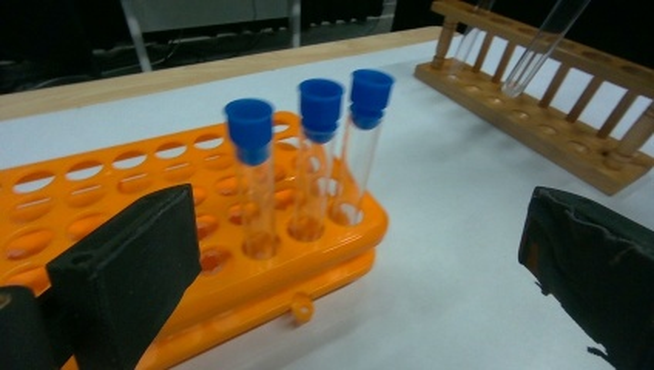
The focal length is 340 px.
What's farther from the viewpoint: the spot at pixel x=483, y=162 or the spot at pixel x=529, y=285? -> Farther: the spot at pixel x=483, y=162
Of the spot at pixel x=213, y=107 and the spot at pixel x=485, y=302, is the latter farther from the camera? -> No.
Determine whether the spot at pixel x=264, y=57 is positioned at a distance of less than 1000 mm from the camera. -> Yes.
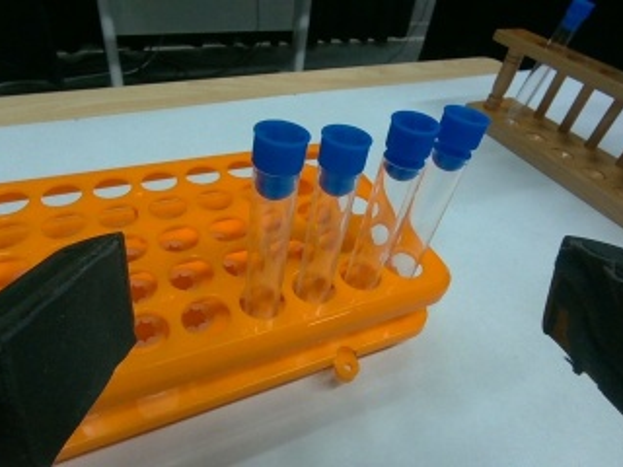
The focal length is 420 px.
What's farther from the viewpoint: the spot at pixel x=182, y=261 or the spot at pixel x=96, y=362? -> Farther: the spot at pixel x=182, y=261
Of the spot at pixel x=98, y=51 and the spot at pixel x=326, y=374, is the latter farther from the camera? -> No.
Determine whether the spot at pixel x=522, y=273 is positioned at a distance of less than 100 mm from the camera. -> No.
